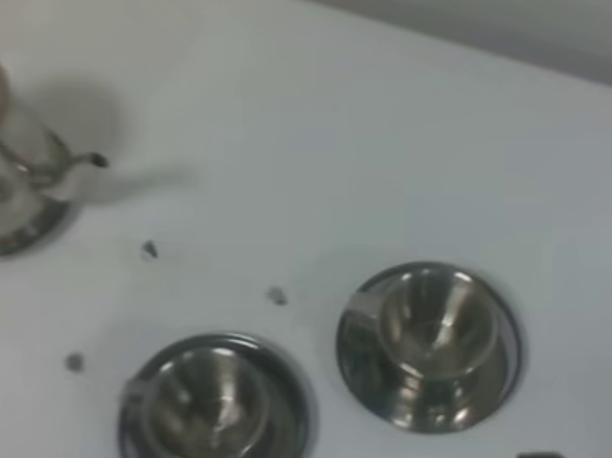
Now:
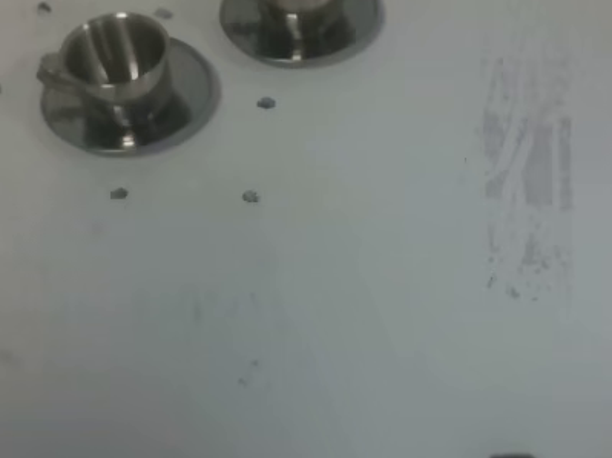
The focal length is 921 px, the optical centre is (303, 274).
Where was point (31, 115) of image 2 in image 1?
[106, 417]
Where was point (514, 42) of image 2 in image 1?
out of view
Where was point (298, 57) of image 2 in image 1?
[410, 417]
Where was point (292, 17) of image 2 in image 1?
[413, 373]
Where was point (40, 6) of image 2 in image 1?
[146, 247]
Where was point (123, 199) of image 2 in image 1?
out of view
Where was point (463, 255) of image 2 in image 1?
out of view
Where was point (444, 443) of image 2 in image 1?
out of view
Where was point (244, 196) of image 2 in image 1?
out of view
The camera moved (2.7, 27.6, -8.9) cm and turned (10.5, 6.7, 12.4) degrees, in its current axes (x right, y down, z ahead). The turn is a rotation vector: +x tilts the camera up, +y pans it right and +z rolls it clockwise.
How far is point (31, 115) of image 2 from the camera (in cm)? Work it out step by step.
Match in image 1: (106, 417)
Lens distortion: small
Without the rotation = (106, 417) rotated by (-10.5, -6.7, -12.4) degrees = (35, 659)
Shift in y = 659 − 115 = 544 px
Pixels from centre = 659 − 274 = 385 px
Depth = (focal length × move down − pixels from centre × move ahead) ÷ shift = (921 × 27.6 − 385 × (-8.9)) ÷ 544 = (25419.6 − (-3426.5)) ÷ 544 = 28846.1 ÷ 544 = 53.0 cm
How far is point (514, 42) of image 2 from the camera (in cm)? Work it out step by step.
Match in image 1: out of view, so can't triangulate
Estimated depth ≈ 54.5 cm
